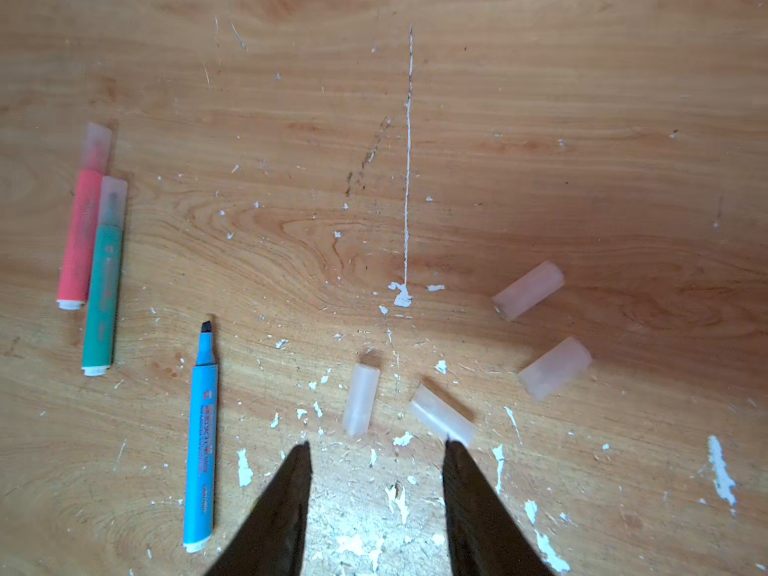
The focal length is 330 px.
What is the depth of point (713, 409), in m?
0.165
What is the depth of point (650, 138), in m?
0.191
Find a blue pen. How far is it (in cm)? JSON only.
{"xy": [198, 504], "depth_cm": 19.7}
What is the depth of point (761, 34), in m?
0.188
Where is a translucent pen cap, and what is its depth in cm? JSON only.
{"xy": [113, 201], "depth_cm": 25.0}
